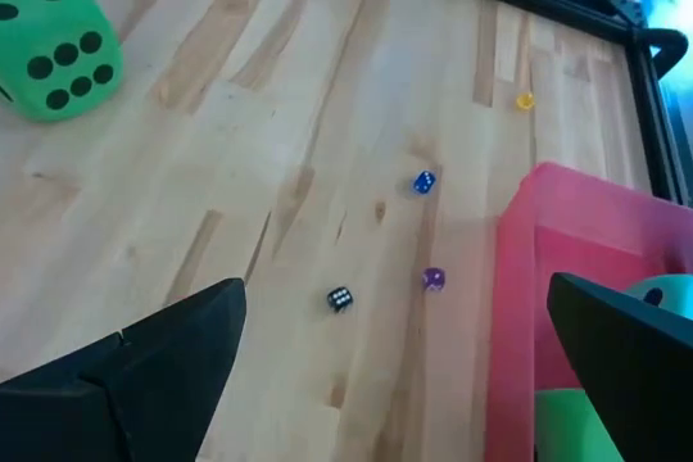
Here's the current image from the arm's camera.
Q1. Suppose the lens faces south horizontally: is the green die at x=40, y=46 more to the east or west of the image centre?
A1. east

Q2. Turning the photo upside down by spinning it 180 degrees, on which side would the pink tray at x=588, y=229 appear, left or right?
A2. left

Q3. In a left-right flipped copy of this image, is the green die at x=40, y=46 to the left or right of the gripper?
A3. right

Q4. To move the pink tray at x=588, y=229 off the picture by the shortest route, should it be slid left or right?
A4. right

